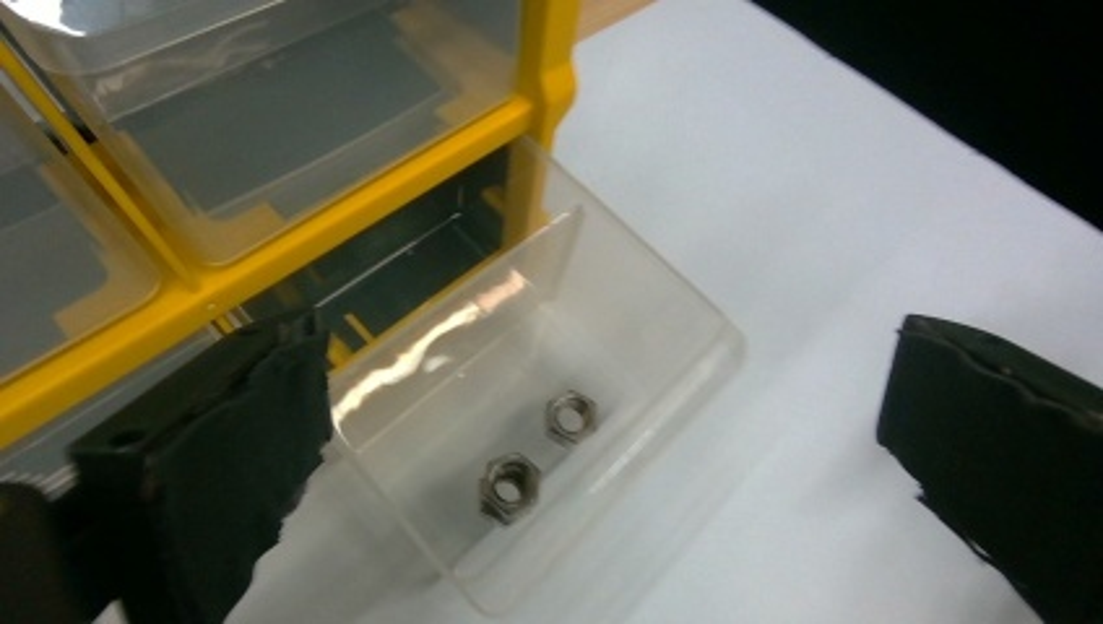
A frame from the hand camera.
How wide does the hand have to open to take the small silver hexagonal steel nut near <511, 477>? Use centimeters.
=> 2.2 centimeters.
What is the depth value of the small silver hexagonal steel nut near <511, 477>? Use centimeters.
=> 22.7 centimeters.
